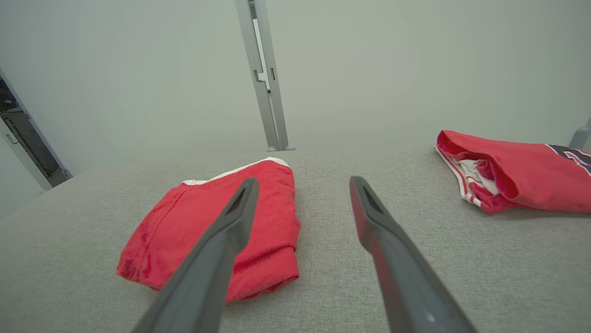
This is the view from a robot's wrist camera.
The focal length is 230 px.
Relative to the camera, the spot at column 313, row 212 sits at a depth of 29 cm.
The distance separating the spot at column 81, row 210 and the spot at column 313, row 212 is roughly 40 cm.
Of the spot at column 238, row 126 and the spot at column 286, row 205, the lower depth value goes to the spot at column 286, row 205.
